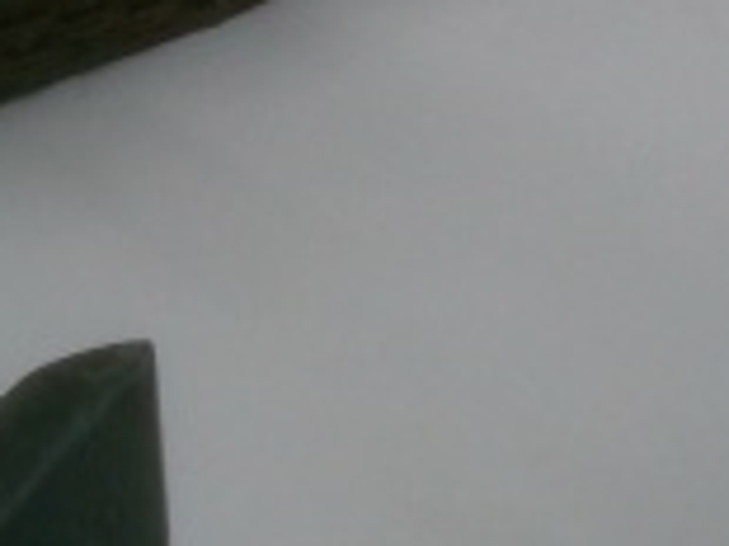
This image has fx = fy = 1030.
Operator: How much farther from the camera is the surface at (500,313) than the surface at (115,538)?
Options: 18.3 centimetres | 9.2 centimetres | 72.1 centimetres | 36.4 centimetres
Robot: 18.3 centimetres
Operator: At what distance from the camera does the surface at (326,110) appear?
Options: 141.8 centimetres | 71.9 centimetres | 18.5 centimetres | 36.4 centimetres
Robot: 36.4 centimetres
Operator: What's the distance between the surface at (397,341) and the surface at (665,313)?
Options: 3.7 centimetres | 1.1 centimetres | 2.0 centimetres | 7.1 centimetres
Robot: 7.1 centimetres
